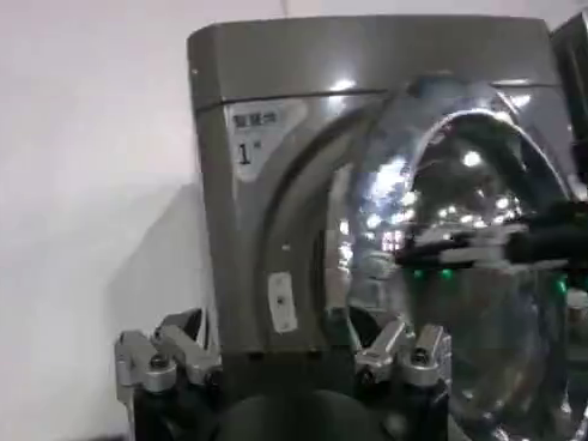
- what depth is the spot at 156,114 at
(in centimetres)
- 141.9 centimetres
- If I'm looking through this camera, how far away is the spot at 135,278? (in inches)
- 50.3 inches
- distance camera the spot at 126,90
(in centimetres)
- 140.9 centimetres
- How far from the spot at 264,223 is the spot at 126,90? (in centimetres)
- 111.7 centimetres
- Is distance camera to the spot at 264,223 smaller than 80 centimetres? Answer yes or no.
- yes
